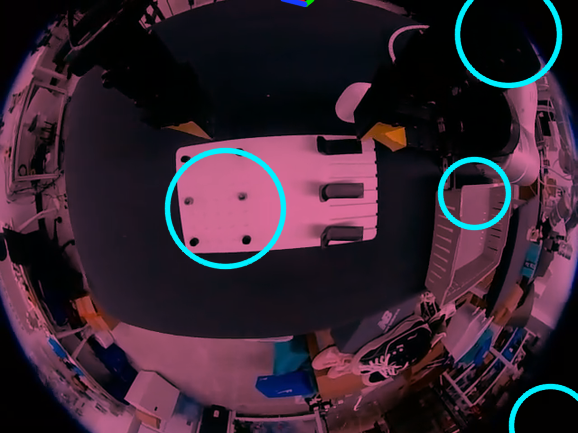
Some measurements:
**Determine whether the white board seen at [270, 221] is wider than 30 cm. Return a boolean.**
False

